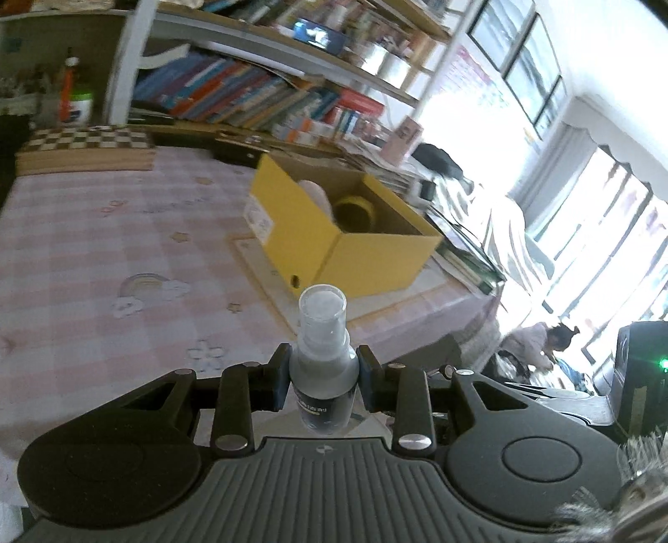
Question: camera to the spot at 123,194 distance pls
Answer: 42.2 centimeters

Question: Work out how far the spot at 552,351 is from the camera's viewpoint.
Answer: 165.0 centimeters

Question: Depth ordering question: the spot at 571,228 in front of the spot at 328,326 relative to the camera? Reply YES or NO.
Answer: NO

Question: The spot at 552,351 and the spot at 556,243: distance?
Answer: 230.4 centimeters

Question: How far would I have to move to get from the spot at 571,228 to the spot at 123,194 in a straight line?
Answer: 435.5 centimeters

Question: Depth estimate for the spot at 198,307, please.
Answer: 32.9 centimeters

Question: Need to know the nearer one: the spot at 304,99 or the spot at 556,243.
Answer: The spot at 304,99

